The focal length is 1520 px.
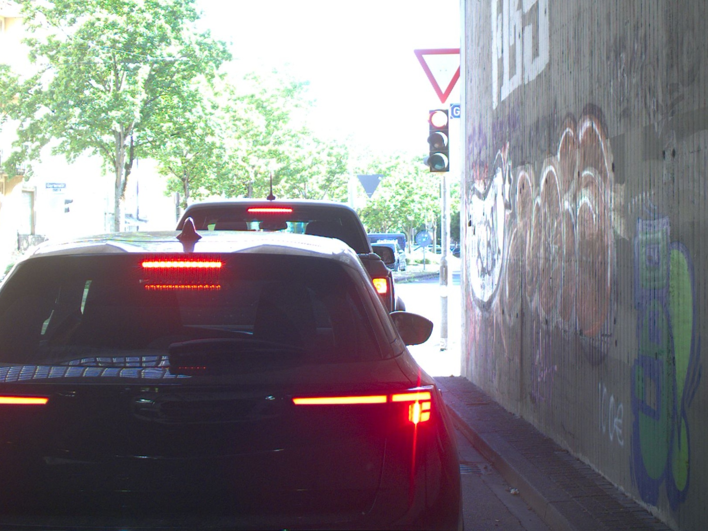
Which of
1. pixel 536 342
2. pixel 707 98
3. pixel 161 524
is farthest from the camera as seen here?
pixel 536 342

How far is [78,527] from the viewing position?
13.8 feet

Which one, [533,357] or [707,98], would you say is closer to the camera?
[707,98]

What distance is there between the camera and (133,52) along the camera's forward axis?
54.4m

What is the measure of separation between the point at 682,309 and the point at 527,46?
523 centimetres

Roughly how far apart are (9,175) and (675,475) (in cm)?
5648

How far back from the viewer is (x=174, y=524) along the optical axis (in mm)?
4374

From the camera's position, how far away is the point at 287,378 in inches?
174

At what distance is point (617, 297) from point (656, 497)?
1362mm

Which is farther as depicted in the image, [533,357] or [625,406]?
[533,357]

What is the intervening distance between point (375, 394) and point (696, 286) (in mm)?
3087

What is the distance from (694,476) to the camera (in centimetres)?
716

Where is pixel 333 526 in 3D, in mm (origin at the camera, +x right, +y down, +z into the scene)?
(-57, 743, 4347)

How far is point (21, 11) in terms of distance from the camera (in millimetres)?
62602

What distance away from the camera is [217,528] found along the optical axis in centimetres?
437

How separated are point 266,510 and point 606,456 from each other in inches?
210

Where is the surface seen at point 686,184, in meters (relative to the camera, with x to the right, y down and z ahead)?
(1.60, -0.39, 7.32)

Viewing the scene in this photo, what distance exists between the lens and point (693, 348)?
7129 millimetres

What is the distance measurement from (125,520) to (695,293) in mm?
3667

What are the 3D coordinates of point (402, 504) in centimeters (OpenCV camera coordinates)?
(14, 68, 436)

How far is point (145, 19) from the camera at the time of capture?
57.7m

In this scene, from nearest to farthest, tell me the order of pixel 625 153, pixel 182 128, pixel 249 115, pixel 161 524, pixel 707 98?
pixel 161 524, pixel 707 98, pixel 625 153, pixel 182 128, pixel 249 115

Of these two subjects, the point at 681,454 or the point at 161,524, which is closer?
the point at 161,524
